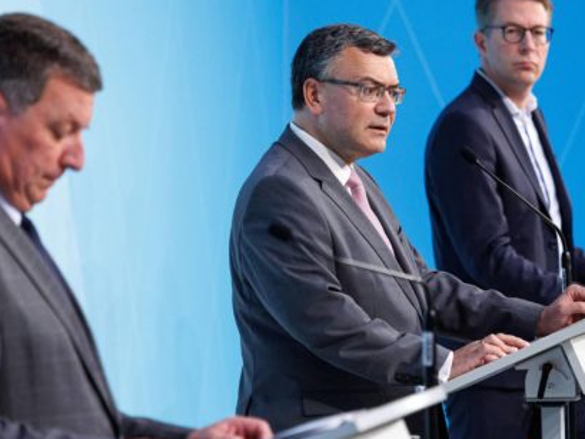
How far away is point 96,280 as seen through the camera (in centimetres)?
911

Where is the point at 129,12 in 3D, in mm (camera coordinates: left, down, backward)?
(523, -665, -9613)

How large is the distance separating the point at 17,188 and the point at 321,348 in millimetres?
2303

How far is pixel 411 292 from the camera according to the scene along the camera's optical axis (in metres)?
7.48

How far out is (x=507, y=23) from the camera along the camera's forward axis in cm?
996

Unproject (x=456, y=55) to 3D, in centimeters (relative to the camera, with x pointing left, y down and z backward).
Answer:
(-70, -70, -1268)

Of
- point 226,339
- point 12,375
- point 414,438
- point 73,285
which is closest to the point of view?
point 12,375

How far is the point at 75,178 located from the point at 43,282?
428cm

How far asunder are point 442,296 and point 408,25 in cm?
457

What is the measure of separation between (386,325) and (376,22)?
5.31 m

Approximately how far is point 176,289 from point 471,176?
144 centimetres

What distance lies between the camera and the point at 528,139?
978cm

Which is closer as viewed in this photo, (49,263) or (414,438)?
(49,263)

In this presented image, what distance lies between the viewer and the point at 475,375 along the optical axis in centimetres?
645

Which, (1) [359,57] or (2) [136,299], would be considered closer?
(1) [359,57]

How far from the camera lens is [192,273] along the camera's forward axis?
10353 millimetres

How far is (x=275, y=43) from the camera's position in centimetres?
1164

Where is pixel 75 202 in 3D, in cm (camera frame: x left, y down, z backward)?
(64, -5, -885)

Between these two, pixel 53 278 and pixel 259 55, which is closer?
pixel 53 278

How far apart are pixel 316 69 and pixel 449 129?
180 cm

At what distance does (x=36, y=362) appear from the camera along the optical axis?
4541 millimetres

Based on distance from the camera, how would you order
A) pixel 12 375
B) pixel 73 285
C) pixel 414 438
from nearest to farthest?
pixel 12 375 < pixel 414 438 < pixel 73 285

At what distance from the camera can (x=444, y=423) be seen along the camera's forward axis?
25.6 feet
